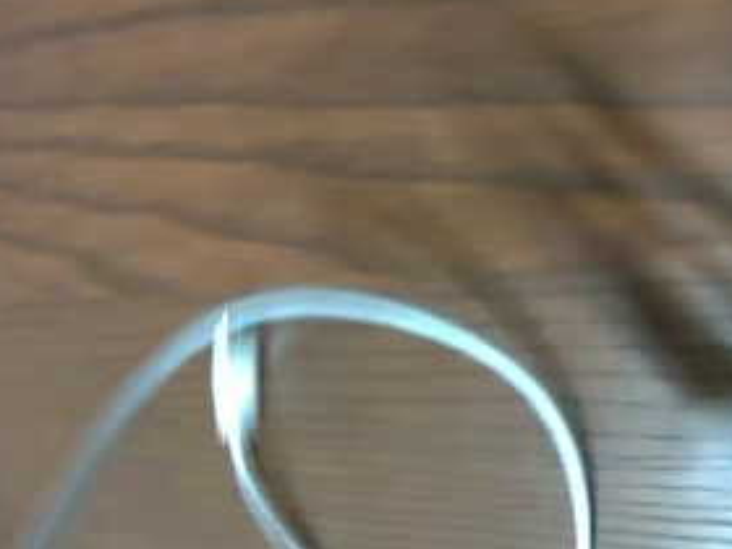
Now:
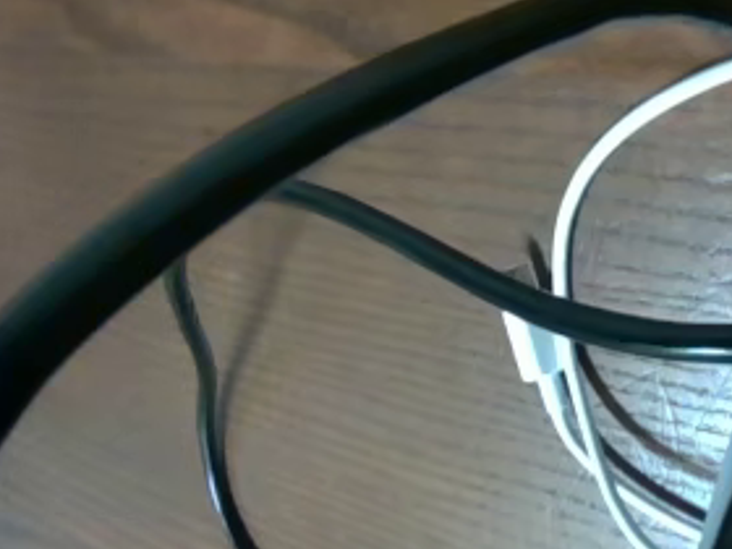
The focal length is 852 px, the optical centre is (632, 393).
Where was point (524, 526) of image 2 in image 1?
out of view
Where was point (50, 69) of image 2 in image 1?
[69, 318]
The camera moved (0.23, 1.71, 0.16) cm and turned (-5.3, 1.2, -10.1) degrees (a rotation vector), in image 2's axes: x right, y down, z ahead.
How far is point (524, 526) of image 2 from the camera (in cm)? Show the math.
In image 1: out of view, so can't triangulate
Depth by eye ~ 20.1 cm
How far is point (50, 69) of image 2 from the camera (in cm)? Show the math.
In image 1: (69, 318)
Lens distortion: too large to triangulate
Depth by eye ~ 22.3 cm
